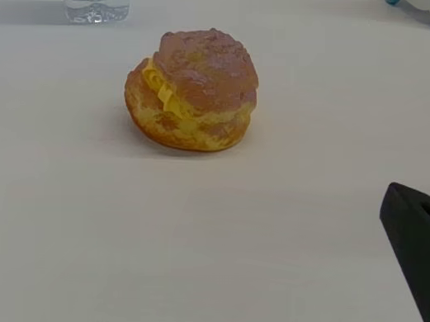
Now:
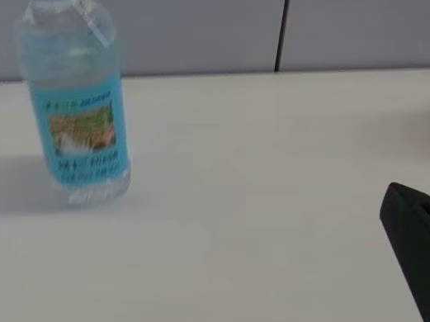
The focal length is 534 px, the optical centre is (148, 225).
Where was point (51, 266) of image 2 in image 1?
[59, 49]
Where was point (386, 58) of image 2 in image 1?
out of view
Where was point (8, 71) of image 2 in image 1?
out of view
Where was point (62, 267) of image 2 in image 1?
[68, 50]
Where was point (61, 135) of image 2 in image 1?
out of view
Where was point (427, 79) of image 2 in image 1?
out of view
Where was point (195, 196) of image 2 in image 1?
[180, 26]
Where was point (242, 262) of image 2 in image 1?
hidden
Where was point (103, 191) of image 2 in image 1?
[106, 9]
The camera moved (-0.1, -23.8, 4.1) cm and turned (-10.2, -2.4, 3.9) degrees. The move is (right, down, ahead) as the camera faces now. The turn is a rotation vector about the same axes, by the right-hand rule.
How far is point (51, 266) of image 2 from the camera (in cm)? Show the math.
Match in image 1: (59, 49)
Lens distortion: small
Corrected for the turn = (59, 49) rotated by (10.2, 2.4, -3.9) degrees = (60, -56)
Disparity in y = -56 - 266 = -322 px
Pixels from centre = -56 - 225 = -281 px
Depth = (focal length × move down - pixels from centre × move ahead) / disparity = (534 × (-23.8) - (-281) × 4.1) / (-322) = (-12709.2 - (-1152.1)) / (-322) = -11557.1 / (-322) = 35.9 cm
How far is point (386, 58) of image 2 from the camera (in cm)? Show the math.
Match in image 1: out of view, so can't triangulate
Estimated depth ≈ 46.7 cm
